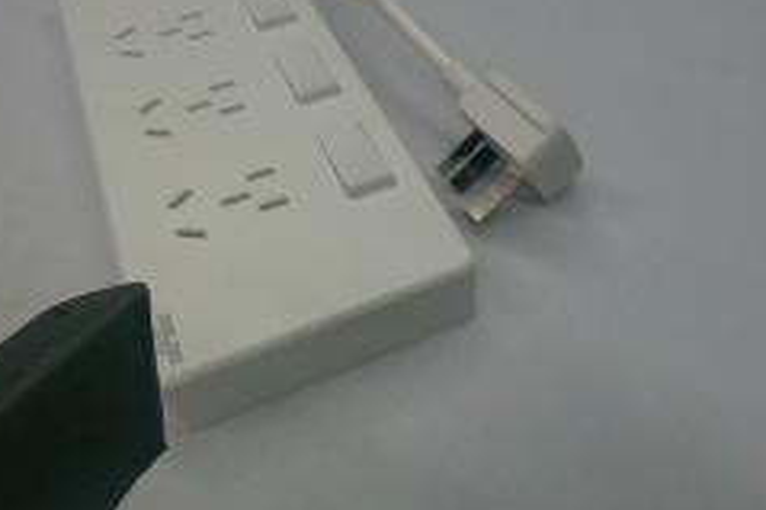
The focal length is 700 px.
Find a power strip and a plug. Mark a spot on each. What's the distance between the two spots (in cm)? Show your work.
Power strip: at (296, 251), depth ≈ 18.3 cm
Plug: at (517, 152), depth ≈ 19.7 cm
Offset in the image plane ≈ 6.6 cm
Depth offset = 19.7 - 18.3 = 1.4 cm
Distance = √(offset in the image plane² + depth offset²) = √(6.6² + 1.4²) = 6.7 cm
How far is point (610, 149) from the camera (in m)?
0.239
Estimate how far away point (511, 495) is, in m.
0.167
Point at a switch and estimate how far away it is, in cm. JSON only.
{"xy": [354, 155], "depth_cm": 20.1}
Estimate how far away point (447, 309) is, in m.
0.188
